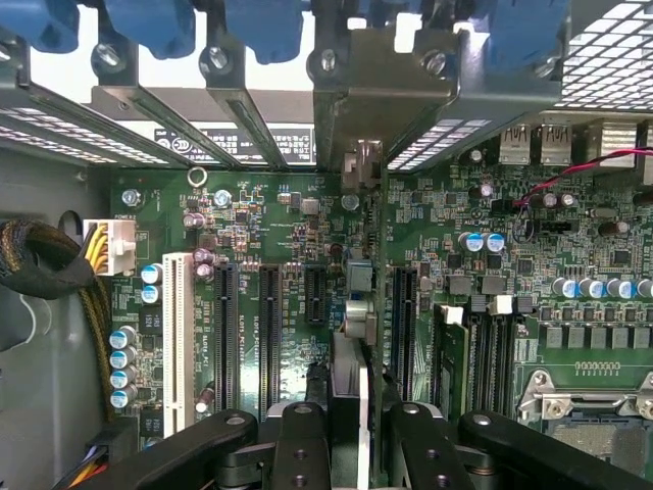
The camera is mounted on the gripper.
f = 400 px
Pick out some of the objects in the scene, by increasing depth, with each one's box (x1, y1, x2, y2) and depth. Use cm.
- white power connector: [84, 219, 136, 277]; 16.6 cm
- green motherboard: [112, 162, 653, 479]; 17.7 cm

